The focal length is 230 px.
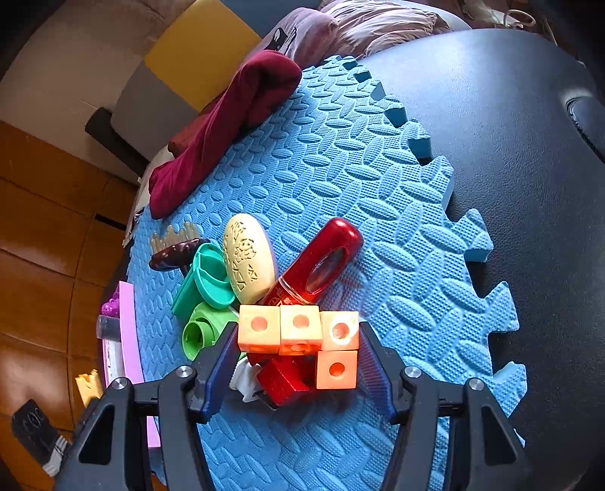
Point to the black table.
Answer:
[511,132]

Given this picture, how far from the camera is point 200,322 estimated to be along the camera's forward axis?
13.9 centimetres

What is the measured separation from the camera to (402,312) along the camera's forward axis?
0.113m

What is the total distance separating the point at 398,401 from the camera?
0.063 m

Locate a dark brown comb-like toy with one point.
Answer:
[174, 255]

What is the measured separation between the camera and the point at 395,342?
0.364ft

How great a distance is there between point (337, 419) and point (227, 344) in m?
0.080

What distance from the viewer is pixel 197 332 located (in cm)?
14.7

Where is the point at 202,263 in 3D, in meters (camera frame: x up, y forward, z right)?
(0.000, 0.165, -0.071)

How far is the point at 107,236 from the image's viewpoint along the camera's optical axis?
1006 millimetres

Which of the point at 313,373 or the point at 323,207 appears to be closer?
the point at 313,373

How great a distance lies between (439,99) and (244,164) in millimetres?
217

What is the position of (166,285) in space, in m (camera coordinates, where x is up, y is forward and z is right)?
(-0.029, 0.270, -0.173)

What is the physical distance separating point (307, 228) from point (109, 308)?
391mm

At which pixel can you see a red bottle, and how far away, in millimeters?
[321, 264], 126 millimeters

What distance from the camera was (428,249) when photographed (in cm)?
11.5

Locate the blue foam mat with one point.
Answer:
[340,170]

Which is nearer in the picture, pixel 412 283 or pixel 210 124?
pixel 412 283

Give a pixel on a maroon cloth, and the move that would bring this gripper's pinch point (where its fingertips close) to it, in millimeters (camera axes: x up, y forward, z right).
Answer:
(227, 125), offset (204, 107, -86)

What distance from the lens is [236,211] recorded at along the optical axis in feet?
0.731

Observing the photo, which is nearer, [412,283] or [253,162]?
[412,283]

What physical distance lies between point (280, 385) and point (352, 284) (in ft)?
0.232
